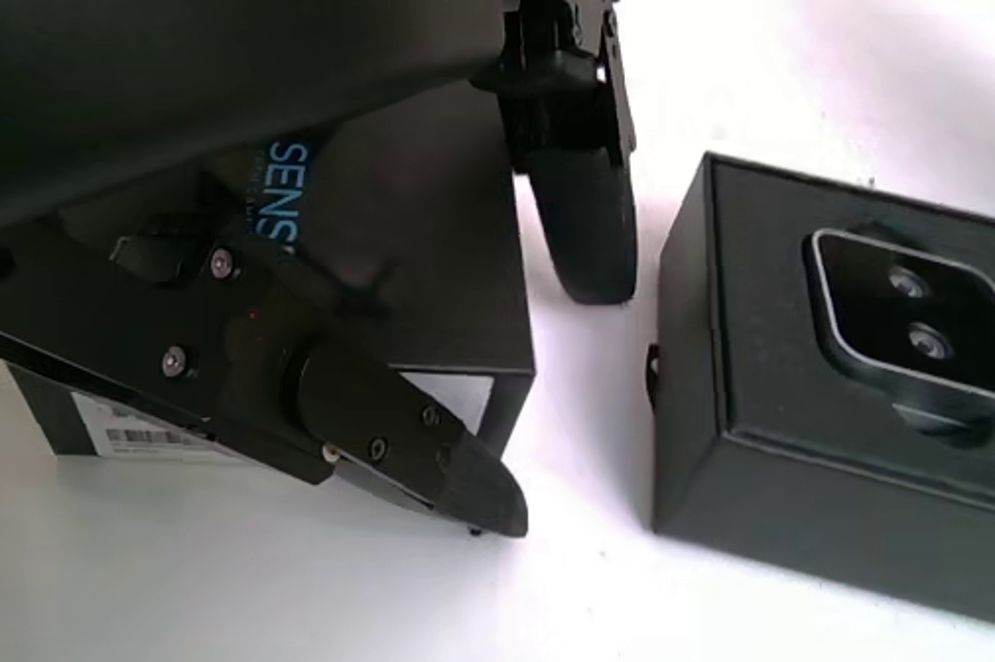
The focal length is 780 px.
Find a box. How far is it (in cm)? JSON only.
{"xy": [793, 465], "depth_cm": 12.4}
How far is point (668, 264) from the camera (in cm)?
18.5
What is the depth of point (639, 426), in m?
0.16
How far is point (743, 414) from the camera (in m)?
0.12
